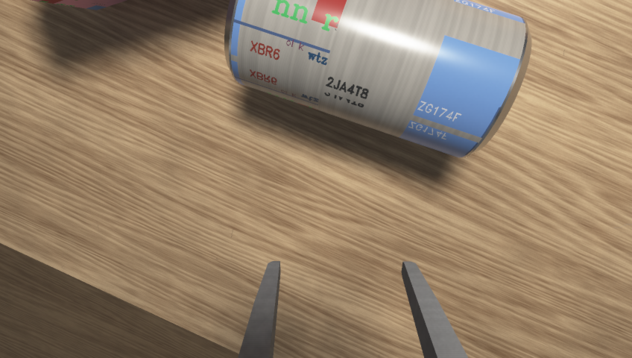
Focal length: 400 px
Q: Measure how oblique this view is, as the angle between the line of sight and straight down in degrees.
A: 20
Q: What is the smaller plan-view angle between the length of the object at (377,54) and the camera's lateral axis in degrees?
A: 17
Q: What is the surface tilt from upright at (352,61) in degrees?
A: 81
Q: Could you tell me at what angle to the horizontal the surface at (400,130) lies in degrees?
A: 56
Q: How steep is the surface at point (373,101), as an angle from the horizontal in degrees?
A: 33
